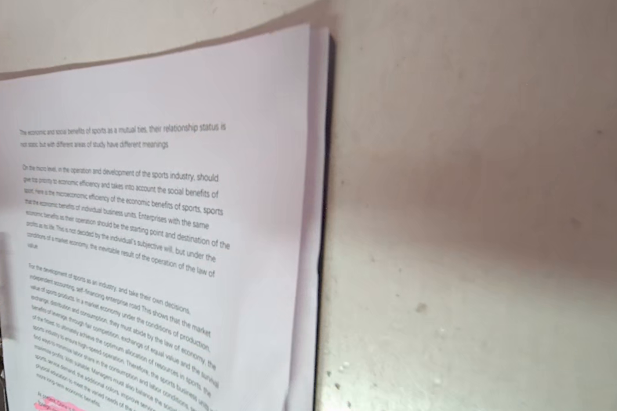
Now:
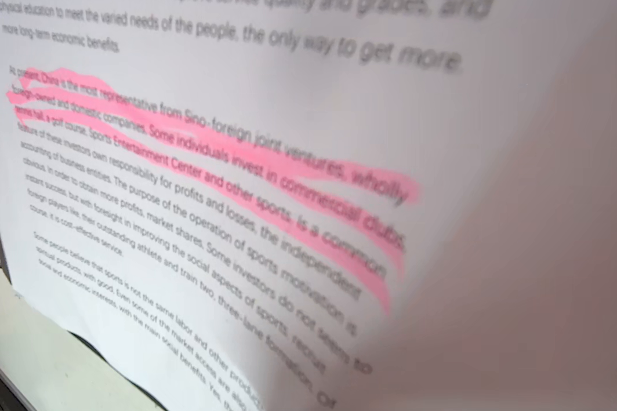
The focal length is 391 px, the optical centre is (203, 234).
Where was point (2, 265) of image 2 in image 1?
out of view
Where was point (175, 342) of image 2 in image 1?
out of view
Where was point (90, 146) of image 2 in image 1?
out of view
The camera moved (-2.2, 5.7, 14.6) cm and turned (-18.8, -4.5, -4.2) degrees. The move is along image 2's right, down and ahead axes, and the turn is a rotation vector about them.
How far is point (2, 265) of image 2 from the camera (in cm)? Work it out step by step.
In image 1: out of view, so can't triangulate
Depth ≈ 23.5 cm
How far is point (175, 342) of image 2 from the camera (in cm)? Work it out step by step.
In image 1: out of view, so can't triangulate
Depth ≈ 14.1 cm
